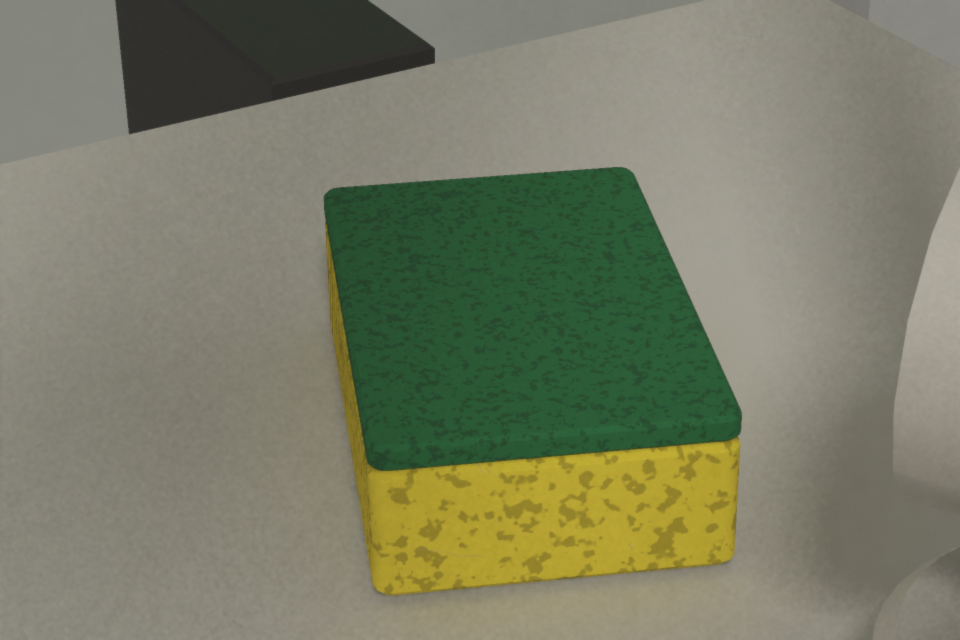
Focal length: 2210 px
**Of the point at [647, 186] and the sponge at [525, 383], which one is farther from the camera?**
The point at [647, 186].

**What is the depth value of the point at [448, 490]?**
16.9 inches.

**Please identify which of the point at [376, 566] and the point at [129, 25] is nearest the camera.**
The point at [376, 566].

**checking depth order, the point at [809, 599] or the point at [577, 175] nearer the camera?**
The point at [809, 599].

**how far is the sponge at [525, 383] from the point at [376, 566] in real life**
1.9 inches.

